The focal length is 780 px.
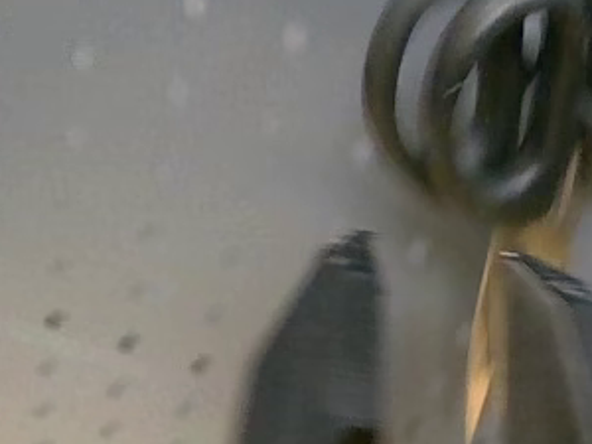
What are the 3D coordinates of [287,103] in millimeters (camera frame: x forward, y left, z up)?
(183, 2, 27)

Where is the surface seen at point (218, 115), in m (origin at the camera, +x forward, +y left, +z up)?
(0.188, 0.018, 0.025)

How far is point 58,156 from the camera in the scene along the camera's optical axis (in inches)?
8.06

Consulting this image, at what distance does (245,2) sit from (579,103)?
0.076 m

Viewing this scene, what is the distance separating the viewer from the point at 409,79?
0.170m

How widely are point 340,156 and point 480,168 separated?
57 mm

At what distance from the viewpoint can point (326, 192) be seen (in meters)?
0.196

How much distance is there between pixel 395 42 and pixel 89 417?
0.589ft

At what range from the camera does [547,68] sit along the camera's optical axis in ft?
0.415

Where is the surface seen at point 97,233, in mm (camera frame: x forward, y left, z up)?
(218, 53, -3)

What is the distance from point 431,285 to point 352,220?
1.15 inches

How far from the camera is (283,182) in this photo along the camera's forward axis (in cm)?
19.7

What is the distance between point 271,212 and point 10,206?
2.78 inches

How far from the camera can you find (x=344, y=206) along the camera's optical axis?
197mm

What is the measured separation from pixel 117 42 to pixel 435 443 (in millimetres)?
154

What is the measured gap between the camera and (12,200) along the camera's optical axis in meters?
0.216

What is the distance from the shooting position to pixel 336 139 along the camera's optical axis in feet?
0.611

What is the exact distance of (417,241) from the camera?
0.654 feet
